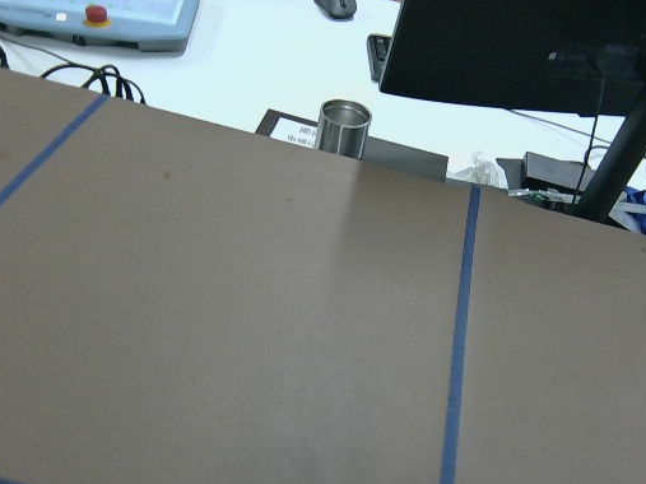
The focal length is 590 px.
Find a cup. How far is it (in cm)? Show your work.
Pixel: (345, 120)
Edge pixels: (319, 122), (367, 133)
Apparent size = √((367 − 319)² + (133 − 122)²) = 49 px
Actual size ≈ 5.3 cm
Distance from the camera = focal length × actual size ÷ apparent size = 590 × 5.3 ÷ 49 = 63.8 cm
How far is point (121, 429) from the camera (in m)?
0.38
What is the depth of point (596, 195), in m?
0.68
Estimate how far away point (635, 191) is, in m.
0.77
